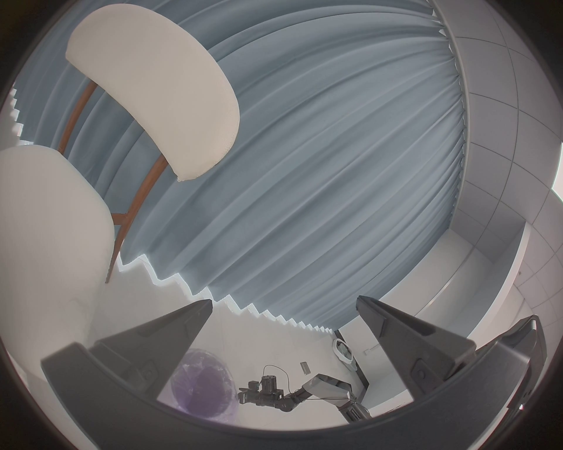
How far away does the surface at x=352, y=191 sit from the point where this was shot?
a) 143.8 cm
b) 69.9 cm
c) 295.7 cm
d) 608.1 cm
b

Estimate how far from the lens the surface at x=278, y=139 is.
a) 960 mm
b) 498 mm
b

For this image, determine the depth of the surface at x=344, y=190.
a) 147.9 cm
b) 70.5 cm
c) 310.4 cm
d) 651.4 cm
b

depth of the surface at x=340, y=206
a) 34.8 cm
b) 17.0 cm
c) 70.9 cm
c

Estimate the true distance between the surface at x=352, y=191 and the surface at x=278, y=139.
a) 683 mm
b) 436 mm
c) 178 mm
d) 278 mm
b

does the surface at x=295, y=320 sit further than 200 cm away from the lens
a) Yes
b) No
b

